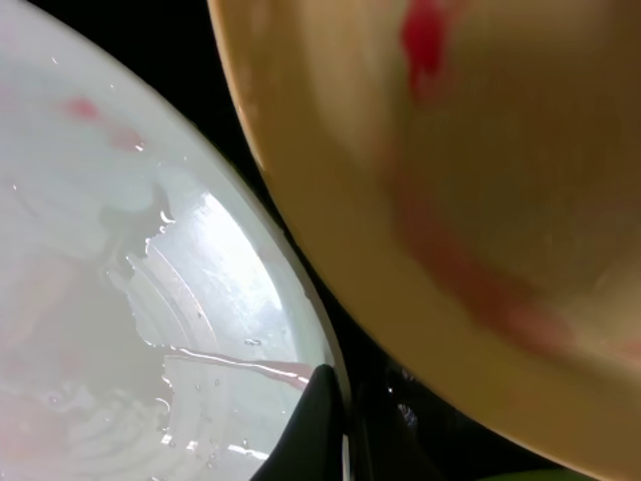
The camera is separated from point (198, 394) by 4.6 inches.
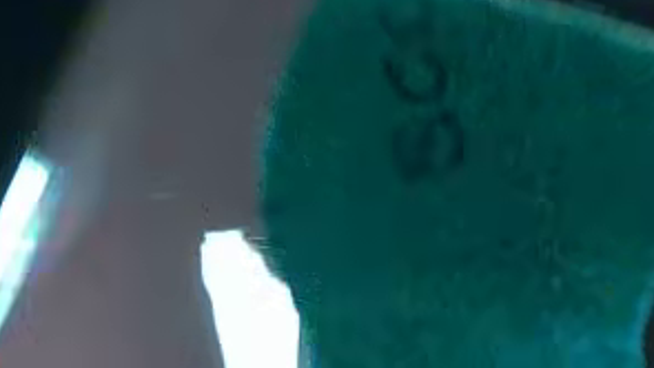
The camera is separated from point (180, 338) by 5.8 inches.
